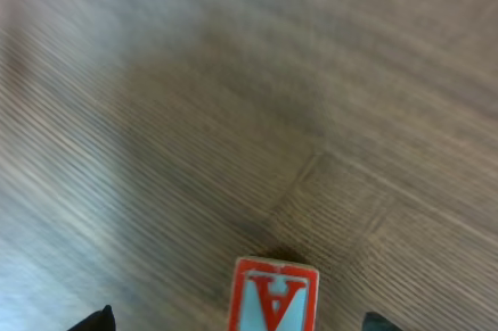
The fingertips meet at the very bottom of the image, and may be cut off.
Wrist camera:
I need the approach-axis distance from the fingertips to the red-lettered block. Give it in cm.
Approx. 3.3 cm
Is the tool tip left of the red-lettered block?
Yes
